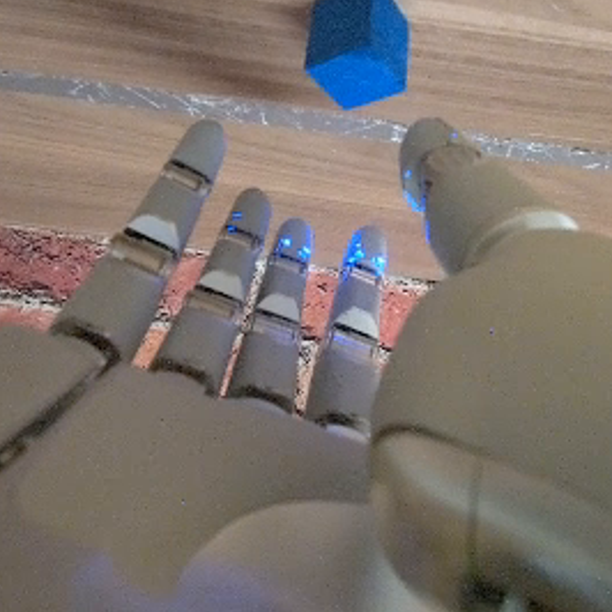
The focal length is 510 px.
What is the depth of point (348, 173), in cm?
30.2
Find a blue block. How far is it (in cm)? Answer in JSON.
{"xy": [360, 37], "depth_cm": 15.9}
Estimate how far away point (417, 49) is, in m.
0.193
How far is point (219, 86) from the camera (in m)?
0.230
